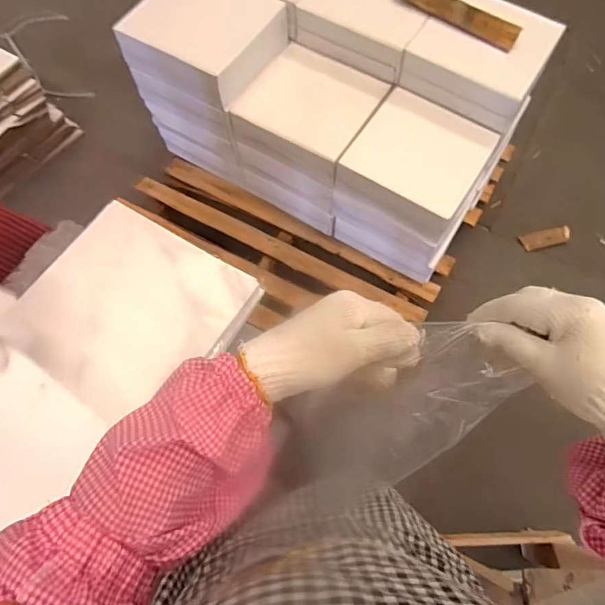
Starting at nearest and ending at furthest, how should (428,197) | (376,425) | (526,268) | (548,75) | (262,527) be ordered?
(376,425), (262,527), (428,197), (526,268), (548,75)

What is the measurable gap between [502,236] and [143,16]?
1269mm

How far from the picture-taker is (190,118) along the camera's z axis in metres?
1.375

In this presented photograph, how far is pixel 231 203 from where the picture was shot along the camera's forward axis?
1529 millimetres

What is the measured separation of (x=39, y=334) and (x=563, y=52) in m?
2.337

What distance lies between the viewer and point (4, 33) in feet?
6.904

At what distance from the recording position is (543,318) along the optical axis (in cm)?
32.0

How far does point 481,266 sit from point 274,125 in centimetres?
87.3

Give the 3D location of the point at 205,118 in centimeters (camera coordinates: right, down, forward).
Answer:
(-26.3, -51.2, 133.6)

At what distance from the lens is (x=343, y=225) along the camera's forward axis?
137.0 centimetres

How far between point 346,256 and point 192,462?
3.718 ft

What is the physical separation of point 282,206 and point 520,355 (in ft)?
4.026

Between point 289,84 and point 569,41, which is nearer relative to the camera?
point 289,84

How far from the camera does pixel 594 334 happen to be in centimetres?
29.9

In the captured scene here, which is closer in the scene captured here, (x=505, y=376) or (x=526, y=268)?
(x=505, y=376)

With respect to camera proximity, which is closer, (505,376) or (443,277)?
(505,376)

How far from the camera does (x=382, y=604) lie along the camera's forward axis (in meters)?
0.230

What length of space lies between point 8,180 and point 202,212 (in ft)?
2.048

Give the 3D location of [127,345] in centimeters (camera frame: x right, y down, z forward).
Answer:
(-25.7, 6.6, 71.4)

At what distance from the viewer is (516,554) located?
1.190 meters

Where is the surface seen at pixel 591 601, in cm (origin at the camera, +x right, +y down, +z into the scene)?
(31.4, 32.4, 46.3)

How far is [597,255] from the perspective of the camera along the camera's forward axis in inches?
62.31

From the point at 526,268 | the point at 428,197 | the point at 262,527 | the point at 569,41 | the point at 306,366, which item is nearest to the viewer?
the point at 306,366
